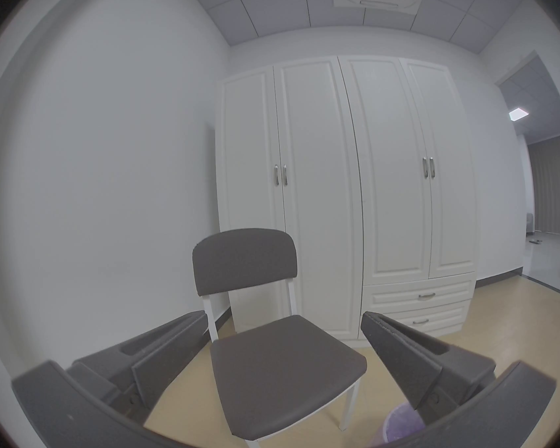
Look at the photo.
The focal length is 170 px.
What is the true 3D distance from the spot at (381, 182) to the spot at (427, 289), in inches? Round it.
26
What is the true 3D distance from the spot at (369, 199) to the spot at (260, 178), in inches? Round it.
23
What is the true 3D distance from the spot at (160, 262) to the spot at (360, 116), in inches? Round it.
51
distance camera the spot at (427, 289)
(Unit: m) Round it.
0.73
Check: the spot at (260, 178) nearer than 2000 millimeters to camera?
yep
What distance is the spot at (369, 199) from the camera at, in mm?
791
